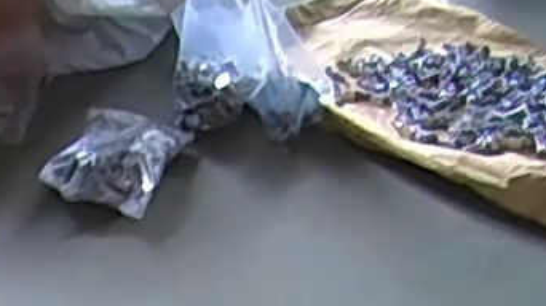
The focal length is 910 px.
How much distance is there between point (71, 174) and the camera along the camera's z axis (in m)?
1.165

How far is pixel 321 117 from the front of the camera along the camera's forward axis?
1382 millimetres

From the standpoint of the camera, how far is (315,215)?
3.899 ft

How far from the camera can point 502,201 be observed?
122.8cm

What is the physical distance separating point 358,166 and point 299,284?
0.291 meters

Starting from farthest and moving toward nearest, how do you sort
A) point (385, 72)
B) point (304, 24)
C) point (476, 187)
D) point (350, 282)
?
point (304, 24) > point (385, 72) > point (476, 187) > point (350, 282)

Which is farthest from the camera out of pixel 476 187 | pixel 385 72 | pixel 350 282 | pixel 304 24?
pixel 304 24

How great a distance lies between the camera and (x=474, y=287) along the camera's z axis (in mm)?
1093

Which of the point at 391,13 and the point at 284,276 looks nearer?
the point at 284,276

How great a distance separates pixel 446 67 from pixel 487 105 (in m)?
0.127

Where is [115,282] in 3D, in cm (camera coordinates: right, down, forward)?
(-18.3, 15.1, 107.5)

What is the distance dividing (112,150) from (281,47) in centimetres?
33.0

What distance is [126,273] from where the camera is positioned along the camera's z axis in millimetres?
1086

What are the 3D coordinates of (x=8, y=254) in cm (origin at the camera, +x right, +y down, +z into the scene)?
(-31.6, 12.1, 110.6)

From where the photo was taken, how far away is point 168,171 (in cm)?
126.2

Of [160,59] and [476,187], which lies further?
[160,59]

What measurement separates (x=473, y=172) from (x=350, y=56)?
0.423 meters

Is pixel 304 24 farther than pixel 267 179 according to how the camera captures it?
Yes

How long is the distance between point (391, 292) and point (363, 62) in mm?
567

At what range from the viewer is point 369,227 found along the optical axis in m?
1.184

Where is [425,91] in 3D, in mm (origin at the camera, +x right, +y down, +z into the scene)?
(248, -100, 1472)

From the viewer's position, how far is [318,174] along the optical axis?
4.240 feet

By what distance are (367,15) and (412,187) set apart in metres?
0.565
